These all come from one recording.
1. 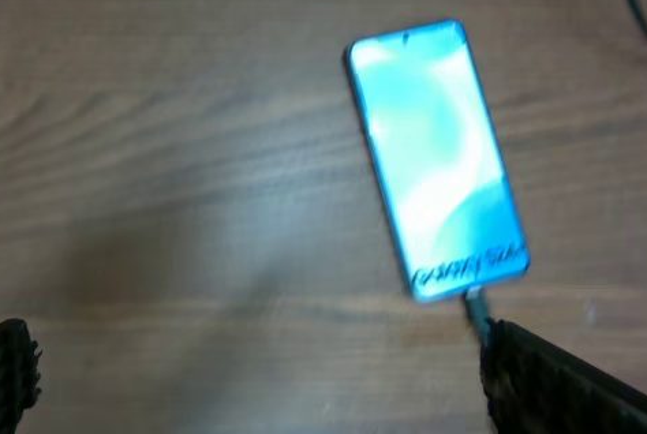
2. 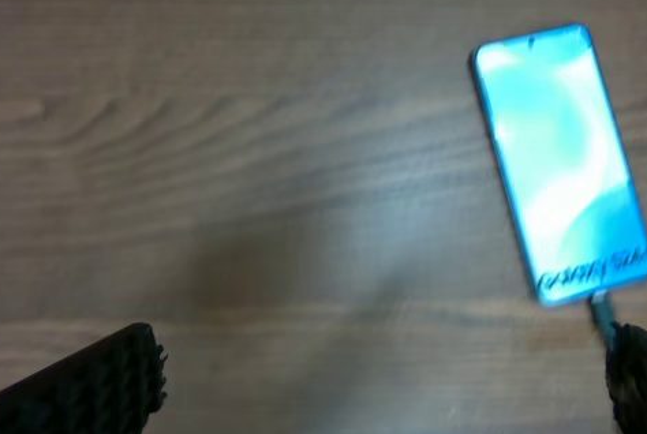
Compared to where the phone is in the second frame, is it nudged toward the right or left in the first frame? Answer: left
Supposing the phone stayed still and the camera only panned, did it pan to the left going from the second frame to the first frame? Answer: no
